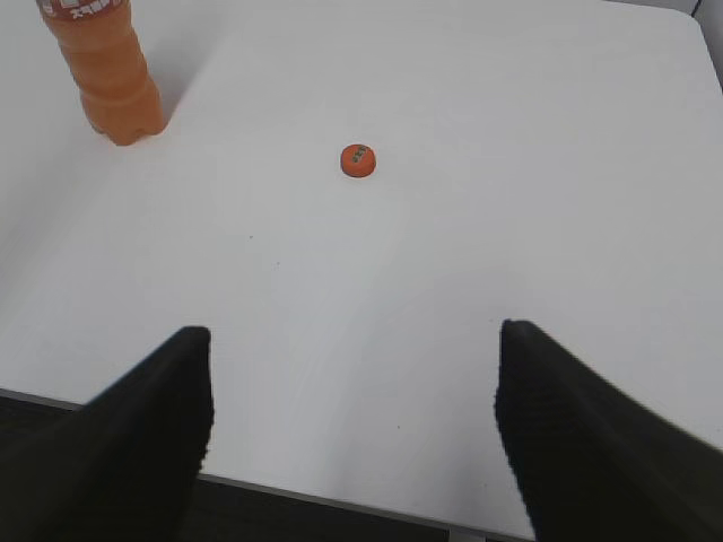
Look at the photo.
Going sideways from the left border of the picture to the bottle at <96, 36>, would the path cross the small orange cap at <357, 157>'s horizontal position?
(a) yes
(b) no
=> (b)
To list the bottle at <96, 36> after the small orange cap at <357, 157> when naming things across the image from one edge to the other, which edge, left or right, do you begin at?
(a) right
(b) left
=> (a)
